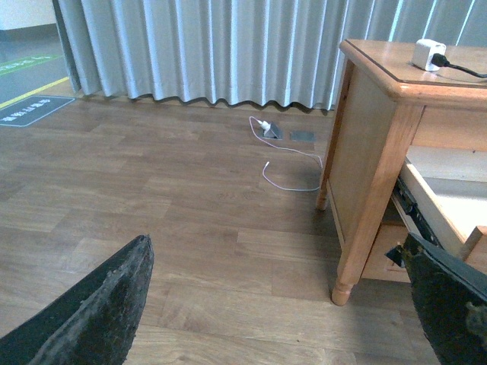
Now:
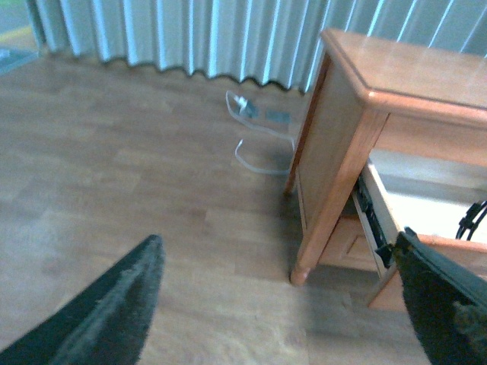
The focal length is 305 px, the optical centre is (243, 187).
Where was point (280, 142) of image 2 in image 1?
[307, 160]
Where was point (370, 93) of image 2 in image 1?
[402, 86]
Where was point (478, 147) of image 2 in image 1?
out of view
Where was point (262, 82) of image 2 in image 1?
[284, 105]
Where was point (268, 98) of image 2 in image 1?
[292, 119]
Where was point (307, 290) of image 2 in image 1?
[351, 309]
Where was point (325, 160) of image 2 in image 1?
[358, 166]
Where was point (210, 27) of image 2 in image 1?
[230, 58]
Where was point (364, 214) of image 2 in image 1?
[409, 216]
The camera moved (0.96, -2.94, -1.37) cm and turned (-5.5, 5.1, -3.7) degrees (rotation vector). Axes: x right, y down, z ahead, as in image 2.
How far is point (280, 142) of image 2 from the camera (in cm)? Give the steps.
Match in image 1: (307, 160)
Lens distortion: small
Corrected for the turn = (307, 160) rotated by (5.5, -5.1, 3.7) degrees = (282, 134)
Shift in y = 134 − 142 = -8 px, too small to triangulate
Depth by eye ≈ 129.4 cm
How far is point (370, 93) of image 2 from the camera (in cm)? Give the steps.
Match in image 1: (402, 86)
Lens distortion: small
Corrected for the turn = (402, 86) rotated by (5.5, -5.1, 3.7) degrees = (381, 67)
Shift in y = 67 − 93 = -26 px
Pixels from centre = 67 − 187 = -120 px
Depth = (focal length × move down − pixels from centre × move ahead) / shift = (305 × (-2.94) − (-120) × (-1.37)) / (-26) = (-896.7 − 164.4) / (-26) = -1061.1 / (-26) = 40.8 cm
